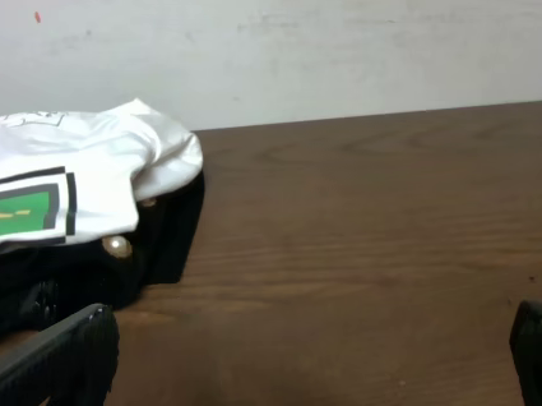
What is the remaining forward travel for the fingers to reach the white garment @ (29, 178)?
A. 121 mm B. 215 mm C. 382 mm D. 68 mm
B. 215 mm

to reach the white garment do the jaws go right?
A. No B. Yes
A. No

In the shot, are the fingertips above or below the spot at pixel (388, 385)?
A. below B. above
B. above

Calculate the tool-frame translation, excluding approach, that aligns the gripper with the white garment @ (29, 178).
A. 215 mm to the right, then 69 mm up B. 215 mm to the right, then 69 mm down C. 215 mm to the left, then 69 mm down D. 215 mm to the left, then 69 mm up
C. 215 mm to the left, then 69 mm down

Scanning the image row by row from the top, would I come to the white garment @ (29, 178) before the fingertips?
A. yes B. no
A. yes

